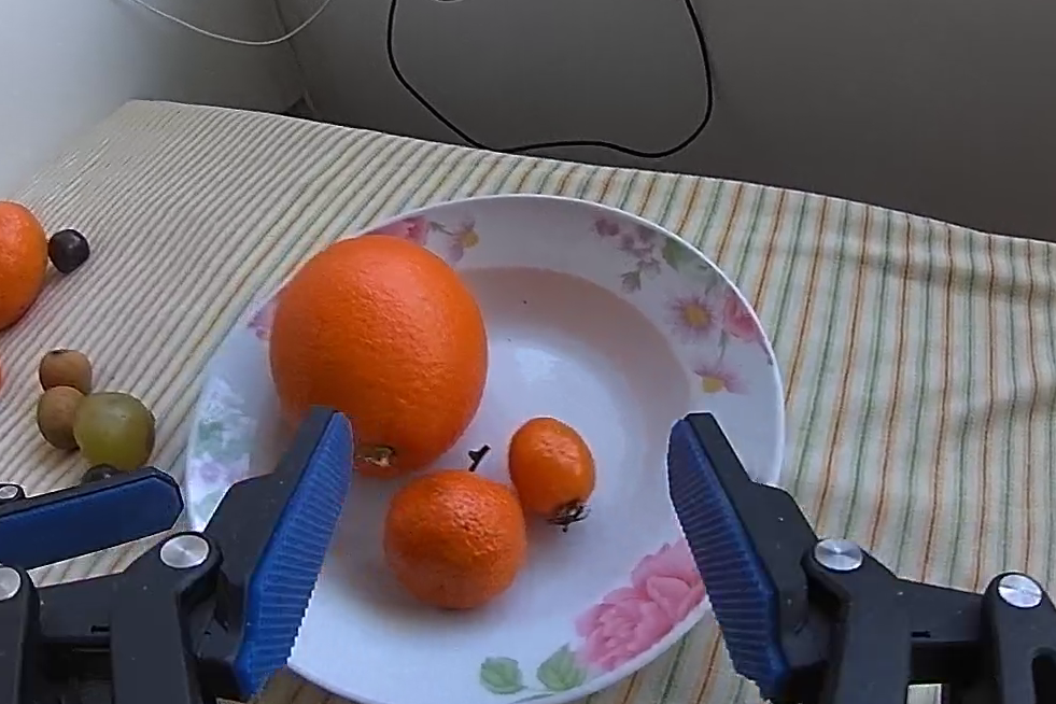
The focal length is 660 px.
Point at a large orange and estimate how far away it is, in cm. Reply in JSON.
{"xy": [376, 329], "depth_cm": 16.6}
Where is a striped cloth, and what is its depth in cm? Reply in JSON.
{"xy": [991, 403], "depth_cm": 17.7}
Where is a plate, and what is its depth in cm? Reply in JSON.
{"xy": [615, 329], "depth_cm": 21.8}
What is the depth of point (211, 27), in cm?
55.4
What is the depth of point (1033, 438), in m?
0.17
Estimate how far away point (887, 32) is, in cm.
37.4
